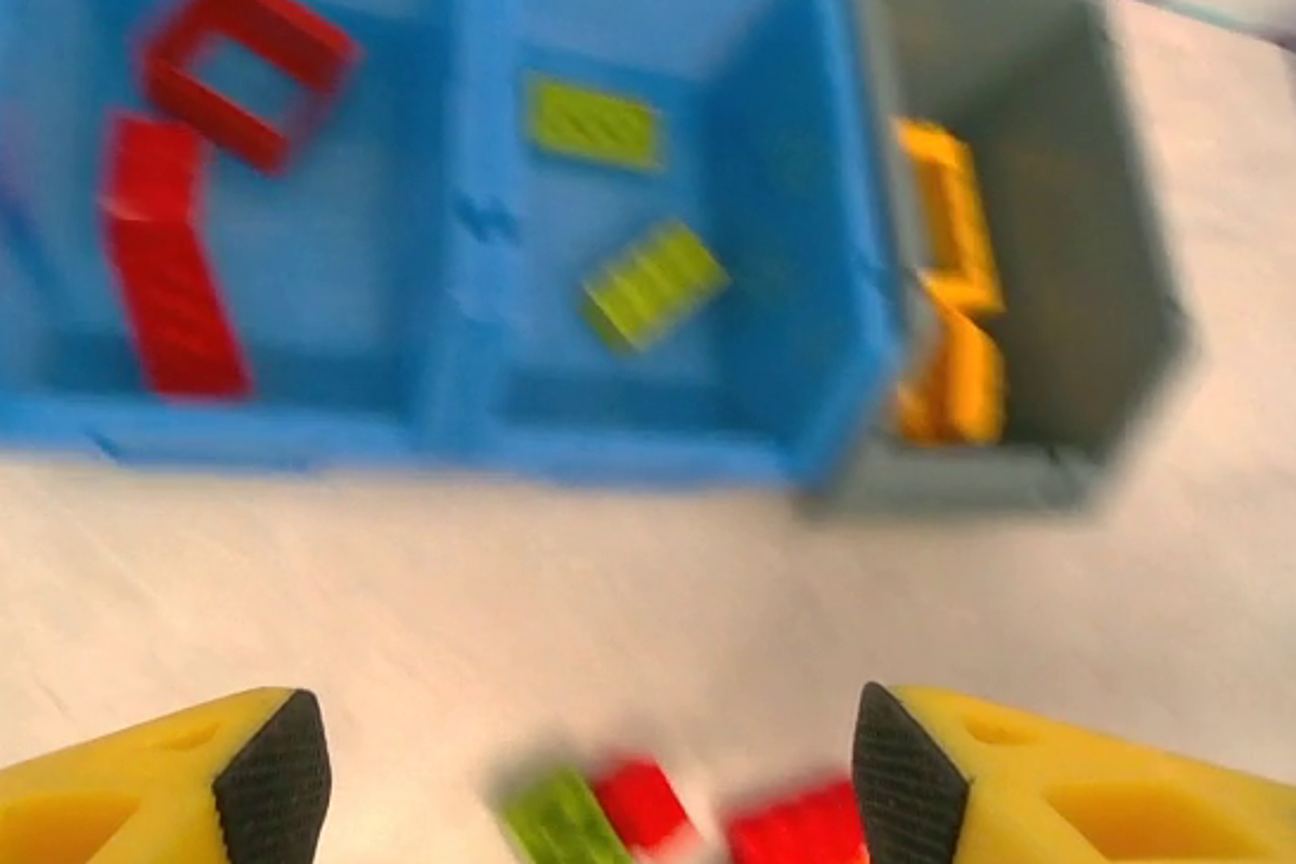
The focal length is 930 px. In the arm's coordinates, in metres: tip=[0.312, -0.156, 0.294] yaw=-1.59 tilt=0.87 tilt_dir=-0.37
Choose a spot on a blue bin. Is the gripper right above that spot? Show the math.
Blue bin: at (458, 434)
Going straight down, the gripper lands at: (292, 726)
Offset right in the image: about 0.039 m
Offset up in the image: about 0.095 m
Image right, in the arm's axes = (cos(yaw), sin(yaw)) = (cos(-1.59), sin(-1.59)) = (-0.019, -1.000)
Image up, in the arm's axes = (-sin(yaw), cos(yaw)) = (1.000, -0.019)
Move = offset right * image right + offset up * image up = 0.039 * (-0.019, -1.000) + 0.095 * (1.000, -0.019) = (0.094, -0.041) m
Target = tip + move = (0.312, -0.156) + (0.094, -0.041) = (0.406, -0.197) m
Distance to move = sqrt(0.094^2 + (-0.041)^2) = 0.103 m
Lined up (within 0.02 m)? 0.103 >= 0.02, so no
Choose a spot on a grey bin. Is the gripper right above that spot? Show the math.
Grey bin: at (1069, 263)
Going straight down, the gripper lands at: (292, 726)
Offset right in the image: about 0.328 m
Offset up in the image: about 0.204 m
Image right, in the arm's axes = (cos(yaw), sin(yaw)) = (cos(-1.59), sin(-1.59)) = (-0.019, -1.000)
Image up, in the arm's axes = (-sin(yaw), cos(yaw)) = (1.000, -0.019)
Move = offset right * image right + offset up * image up = 0.328 * (-0.019, -1.000) + 0.204 * (1.000, -0.019) = (0.198, -0.332) m
Target = tip + move = (0.312, -0.156) + (0.198, -0.332) = (0.510, -0.488) m
Distance to move = sqrt(0.198^2 + (-0.332)^2) = 0.387 m
Lined up (within 0.02 m)? 0.387 >= 0.02, so no
